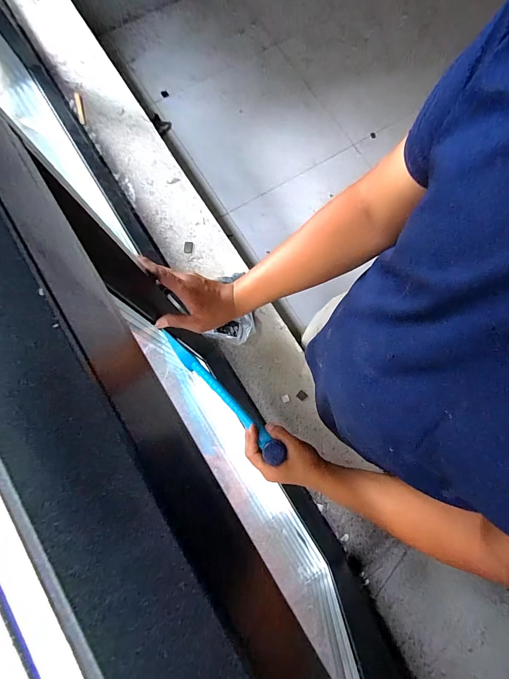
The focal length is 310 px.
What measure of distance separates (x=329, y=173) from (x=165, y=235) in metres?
1.126

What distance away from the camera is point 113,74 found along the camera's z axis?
3.834 ft

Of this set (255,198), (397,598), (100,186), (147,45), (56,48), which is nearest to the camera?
(397,598)

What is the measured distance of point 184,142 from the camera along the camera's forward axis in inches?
72.76

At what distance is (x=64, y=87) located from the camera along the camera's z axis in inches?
45.64

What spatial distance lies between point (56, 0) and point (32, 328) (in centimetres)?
171.0

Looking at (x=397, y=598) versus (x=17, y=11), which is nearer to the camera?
(x=397, y=598)

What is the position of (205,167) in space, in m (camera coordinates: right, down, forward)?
(-0.224, -0.896, 1.811)

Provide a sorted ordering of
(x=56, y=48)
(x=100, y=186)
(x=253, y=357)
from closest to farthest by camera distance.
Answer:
(x=253, y=357) < (x=100, y=186) < (x=56, y=48)

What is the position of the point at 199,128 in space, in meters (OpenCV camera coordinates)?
(-0.256, -1.117, 1.855)

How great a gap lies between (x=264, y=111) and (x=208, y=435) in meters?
1.790

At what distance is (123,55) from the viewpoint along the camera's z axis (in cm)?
196.5

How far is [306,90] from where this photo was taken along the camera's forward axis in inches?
80.67

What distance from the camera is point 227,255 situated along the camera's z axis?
943 millimetres

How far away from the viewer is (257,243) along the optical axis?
1633mm

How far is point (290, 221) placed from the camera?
1661mm

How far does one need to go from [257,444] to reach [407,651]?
1.273 ft

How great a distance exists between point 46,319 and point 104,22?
2880 millimetres

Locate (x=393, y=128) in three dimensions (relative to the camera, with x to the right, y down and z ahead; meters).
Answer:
(0.765, -1.100, 1.680)

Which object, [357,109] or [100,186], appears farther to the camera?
[357,109]

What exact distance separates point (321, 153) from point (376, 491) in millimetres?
1928

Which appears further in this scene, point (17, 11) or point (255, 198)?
point (255, 198)

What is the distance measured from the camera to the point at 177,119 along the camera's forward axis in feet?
6.103
